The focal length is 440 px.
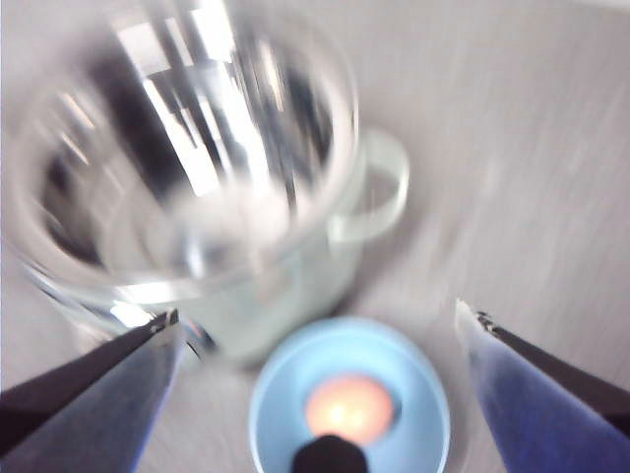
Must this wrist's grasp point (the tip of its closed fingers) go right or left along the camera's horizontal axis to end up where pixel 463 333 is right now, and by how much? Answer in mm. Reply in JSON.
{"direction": "right", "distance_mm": 42}

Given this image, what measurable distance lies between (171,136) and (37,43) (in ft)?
1.327

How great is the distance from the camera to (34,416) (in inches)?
2.83

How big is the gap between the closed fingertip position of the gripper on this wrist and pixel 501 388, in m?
0.052

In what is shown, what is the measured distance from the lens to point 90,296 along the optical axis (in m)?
0.249

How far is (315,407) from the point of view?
31.2cm

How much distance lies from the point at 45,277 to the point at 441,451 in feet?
0.830

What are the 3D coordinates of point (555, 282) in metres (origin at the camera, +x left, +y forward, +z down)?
(-0.194, 0.372, 0.039)

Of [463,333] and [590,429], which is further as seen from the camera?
[463,333]

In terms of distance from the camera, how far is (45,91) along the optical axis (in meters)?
0.328

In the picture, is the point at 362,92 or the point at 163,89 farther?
the point at 362,92

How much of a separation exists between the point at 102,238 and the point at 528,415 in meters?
0.330

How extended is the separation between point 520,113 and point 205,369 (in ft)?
1.323

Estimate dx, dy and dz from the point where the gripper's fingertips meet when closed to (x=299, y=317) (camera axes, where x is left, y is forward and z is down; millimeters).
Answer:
(16, 176, 32)

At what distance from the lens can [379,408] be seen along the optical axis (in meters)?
0.305

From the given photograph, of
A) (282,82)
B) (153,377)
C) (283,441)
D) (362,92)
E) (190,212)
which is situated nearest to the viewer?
(153,377)

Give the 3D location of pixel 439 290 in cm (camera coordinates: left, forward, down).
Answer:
(-9.8, 37.5, 4.7)

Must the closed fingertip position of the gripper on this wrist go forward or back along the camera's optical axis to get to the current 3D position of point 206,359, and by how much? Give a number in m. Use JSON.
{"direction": "forward", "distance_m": 0.152}

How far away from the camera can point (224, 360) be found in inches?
12.04

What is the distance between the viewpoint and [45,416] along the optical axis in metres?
0.074

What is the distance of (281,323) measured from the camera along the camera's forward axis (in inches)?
11.77

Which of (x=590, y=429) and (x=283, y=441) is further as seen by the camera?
(x=283, y=441)

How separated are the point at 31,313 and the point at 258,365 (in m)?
0.210

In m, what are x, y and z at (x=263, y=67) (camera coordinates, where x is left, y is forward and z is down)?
(0.046, 0.346, -0.130)

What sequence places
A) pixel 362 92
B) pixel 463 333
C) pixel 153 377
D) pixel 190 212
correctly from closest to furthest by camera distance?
pixel 153 377, pixel 463 333, pixel 190 212, pixel 362 92

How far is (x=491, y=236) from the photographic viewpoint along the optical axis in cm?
39.9

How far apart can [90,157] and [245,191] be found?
0.127 m
